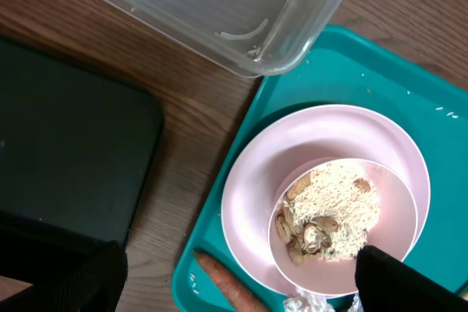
Homework: in the wrist camera image, how far above or below the gripper axis is the carrot? Don't use digits.
sixteen centimetres down
Along the approach direction, how far is the carrot past the fingertips? Don't use digits.
eleven centimetres
